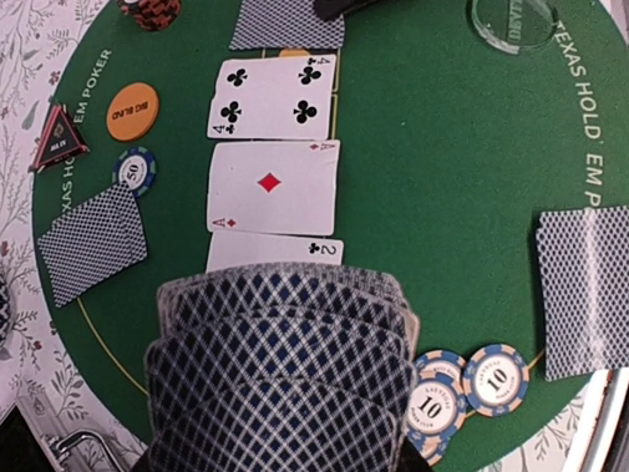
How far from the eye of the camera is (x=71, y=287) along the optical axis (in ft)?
0.93

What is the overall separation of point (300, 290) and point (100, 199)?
0.879ft

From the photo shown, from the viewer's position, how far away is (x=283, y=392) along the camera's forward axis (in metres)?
0.07

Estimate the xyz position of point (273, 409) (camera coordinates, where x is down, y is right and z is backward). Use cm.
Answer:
(2.9, -0.7, -6.7)

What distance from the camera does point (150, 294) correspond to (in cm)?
27.4

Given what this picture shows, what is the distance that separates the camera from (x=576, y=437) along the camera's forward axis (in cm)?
20.0

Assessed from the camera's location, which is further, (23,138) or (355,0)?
(23,138)

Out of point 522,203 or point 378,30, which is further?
point 378,30

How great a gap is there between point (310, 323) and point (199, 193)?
0.22m

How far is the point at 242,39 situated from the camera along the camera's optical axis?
0.28m

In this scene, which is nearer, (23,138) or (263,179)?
(263,179)

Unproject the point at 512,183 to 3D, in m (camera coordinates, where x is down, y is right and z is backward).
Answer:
(-0.030, 0.116, -0.229)

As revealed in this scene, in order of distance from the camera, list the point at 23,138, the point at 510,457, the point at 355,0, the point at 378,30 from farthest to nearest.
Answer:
the point at 23,138 > the point at 378,30 > the point at 355,0 > the point at 510,457

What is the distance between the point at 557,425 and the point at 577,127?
0.18 m

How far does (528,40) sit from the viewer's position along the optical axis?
0.762 ft

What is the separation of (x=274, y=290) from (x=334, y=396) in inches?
0.81

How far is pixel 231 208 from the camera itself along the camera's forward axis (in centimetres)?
26.5

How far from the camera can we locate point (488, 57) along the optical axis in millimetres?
241

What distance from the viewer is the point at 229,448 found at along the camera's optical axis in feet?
0.22

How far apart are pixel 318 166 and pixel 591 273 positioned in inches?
6.86

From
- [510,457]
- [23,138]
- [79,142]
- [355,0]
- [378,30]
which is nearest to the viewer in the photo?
[510,457]

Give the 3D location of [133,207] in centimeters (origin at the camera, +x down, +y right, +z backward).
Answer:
(-2.0, -12.8, -28.3)

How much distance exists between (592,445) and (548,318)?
0.320 feet
